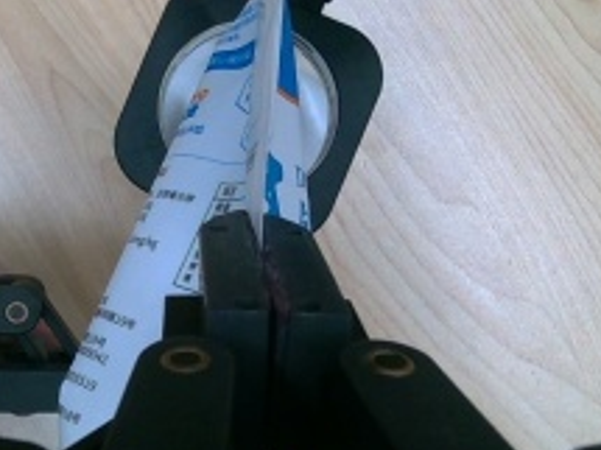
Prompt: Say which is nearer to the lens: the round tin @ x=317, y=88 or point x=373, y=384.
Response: point x=373, y=384

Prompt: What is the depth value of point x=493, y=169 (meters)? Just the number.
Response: 0.293

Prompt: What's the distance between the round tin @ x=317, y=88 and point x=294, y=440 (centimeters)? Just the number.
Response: 13.6

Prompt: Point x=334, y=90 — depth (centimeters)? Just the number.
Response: 19.8

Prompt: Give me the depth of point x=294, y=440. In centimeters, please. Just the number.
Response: 8.4

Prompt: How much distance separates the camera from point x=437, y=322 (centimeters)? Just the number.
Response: 28.8

